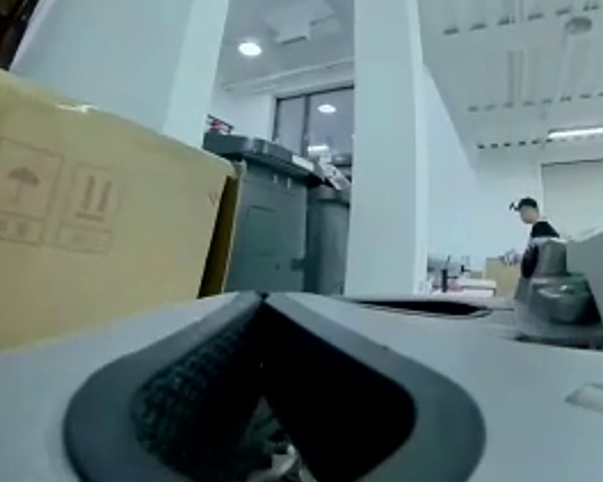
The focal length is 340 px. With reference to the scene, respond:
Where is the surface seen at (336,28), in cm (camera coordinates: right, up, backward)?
(70.2, 353.8, -511.1)

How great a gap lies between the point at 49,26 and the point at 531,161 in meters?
5.969

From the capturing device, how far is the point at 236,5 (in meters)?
4.723

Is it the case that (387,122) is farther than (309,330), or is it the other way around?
(387,122)

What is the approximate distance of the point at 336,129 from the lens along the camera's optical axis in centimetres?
593.0

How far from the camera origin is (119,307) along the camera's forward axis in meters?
0.291

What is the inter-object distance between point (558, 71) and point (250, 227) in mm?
3818

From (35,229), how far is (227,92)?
773.8 cm

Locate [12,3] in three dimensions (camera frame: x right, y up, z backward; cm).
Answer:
(-140.2, 105.2, -103.7)

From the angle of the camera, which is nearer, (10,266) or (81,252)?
(10,266)

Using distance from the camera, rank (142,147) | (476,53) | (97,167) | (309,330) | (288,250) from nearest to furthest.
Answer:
1. (309,330)
2. (97,167)
3. (142,147)
4. (288,250)
5. (476,53)

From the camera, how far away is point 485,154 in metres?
5.113

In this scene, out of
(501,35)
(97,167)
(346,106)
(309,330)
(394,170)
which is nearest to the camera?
(309,330)

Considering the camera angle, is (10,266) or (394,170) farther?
(394,170)

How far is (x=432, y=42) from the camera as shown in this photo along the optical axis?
2617 mm

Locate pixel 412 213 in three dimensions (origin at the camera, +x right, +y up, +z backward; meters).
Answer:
(0.372, 0.081, -1.165)

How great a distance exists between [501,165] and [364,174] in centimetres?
481.1

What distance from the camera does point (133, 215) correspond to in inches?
10.95

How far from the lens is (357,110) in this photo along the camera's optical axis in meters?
1.275

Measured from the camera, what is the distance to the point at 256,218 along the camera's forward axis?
0.920 meters

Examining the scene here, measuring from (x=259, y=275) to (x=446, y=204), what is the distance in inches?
194.85

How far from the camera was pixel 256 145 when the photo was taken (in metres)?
0.855

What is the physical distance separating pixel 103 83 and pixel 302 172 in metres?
0.622
